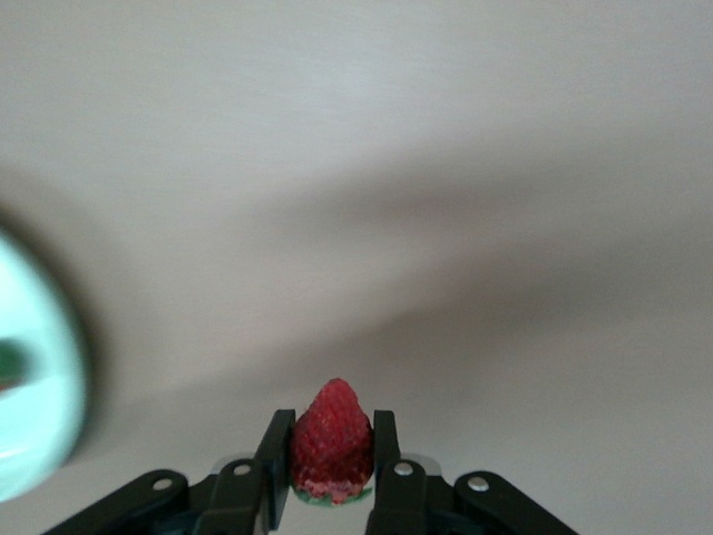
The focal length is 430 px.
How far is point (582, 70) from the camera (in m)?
0.188
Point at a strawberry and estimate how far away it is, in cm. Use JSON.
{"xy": [332, 435], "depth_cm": 13.7}
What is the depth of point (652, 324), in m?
0.220
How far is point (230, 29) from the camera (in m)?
0.192
